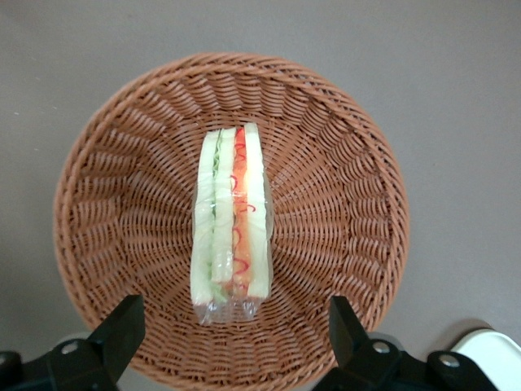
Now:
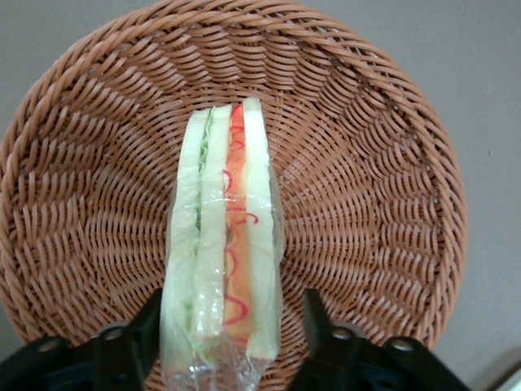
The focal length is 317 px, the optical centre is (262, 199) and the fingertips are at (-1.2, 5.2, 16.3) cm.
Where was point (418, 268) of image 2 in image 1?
[376, 251]
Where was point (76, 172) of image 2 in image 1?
[116, 177]
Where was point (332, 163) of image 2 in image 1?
[311, 171]
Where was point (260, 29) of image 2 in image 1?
[257, 76]
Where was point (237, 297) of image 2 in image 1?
[241, 258]
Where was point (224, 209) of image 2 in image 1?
[231, 202]
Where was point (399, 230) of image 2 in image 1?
[363, 223]
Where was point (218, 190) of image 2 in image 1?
[227, 189]
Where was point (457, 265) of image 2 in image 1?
[402, 247]
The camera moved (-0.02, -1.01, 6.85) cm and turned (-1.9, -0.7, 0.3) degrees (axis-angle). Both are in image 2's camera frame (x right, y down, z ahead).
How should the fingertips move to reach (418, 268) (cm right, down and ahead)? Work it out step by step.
Match in image 1: (376, 251)
Lens distortion: small
With the camera's turn undone = (376, 251) rotated by (1.9, 0.7, -0.3) degrees = (380, 240)
Shift in x = 380 − 418 = -38 px
Pixels from centre = 380 − 262 = 118 px
Depth = (focal length × move right − pixels from centre × move ahead) / shift = (317 × (-0.02) − 118 × 6.85) / (-38) = (-6.34 − 808.3) / (-38) = -814.64 / (-38) = 21.4 cm
Right of the camera = (x − centre x) × depth / focal length = (418 − 262) × 21.4 / 317 = 10.5 cm
Down from the camera = (y − centre y) × depth / focal length = (268 − 199) × 21.4 / 317 = 4.7 cm
Offset = (right, down, depth) − fingertips = (10.5, 4.7, 21.4) − (-1.2, 5.2, 16.3) = (11.7, -0.5, 5.1) cm
Between the fingers? no
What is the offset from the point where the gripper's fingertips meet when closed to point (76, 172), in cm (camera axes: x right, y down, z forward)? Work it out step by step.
Match in image 1: (116, 177)
Lens distortion: small
With the camera's turn undone = (116, 177) rotated by (1.9, 0.7, -0.3) degrees = (120, 167)
Shift in x = 120 − 76 = 44 px
Pixels from centre = 120 − 262 = -142 px
Depth = (focal length × move right − pixels from centre × move ahead) / shift = (317 × (-0.02) − (-142) × 6.85) / 44 = (-6.34 − (-972.7)) / 44 = 966.36 / 44 = 22.0 cm
Right of the camera ≈ -13.1 cm
Down from the camera ≈ -1.9 cm
Offset = (right, down, depth) − fingertips = (-13.1, -1.9, 22.0) − (-1.2, 5.2, 16.3) = (-11.9, -7.1, 5.7) cm
Between the fingers? no
